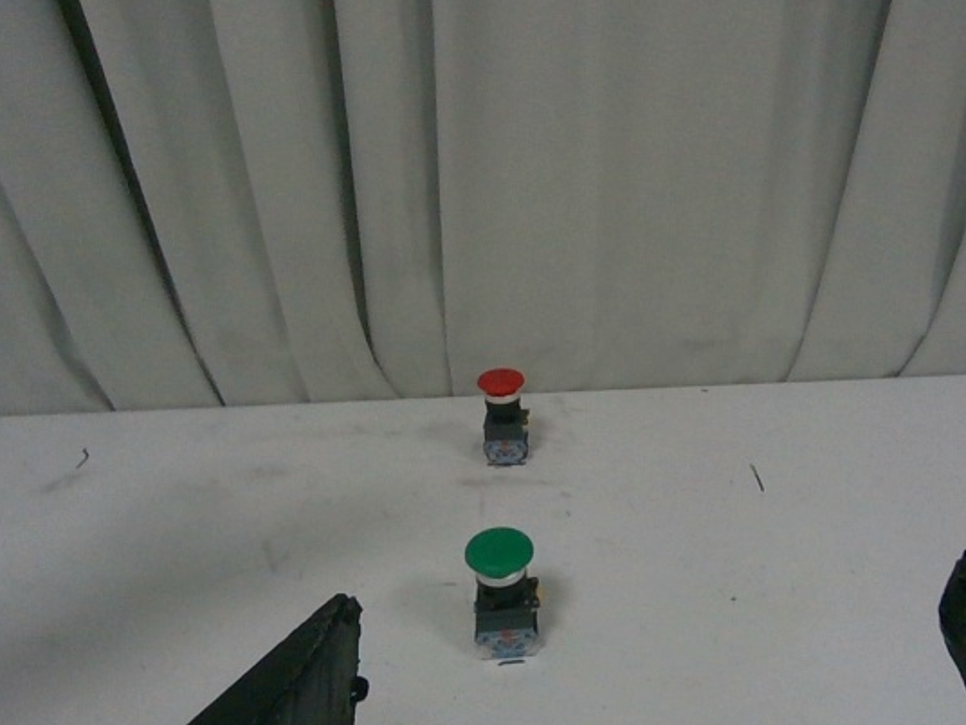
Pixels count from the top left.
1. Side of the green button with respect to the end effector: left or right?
left
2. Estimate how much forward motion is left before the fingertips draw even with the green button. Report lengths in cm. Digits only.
23.1
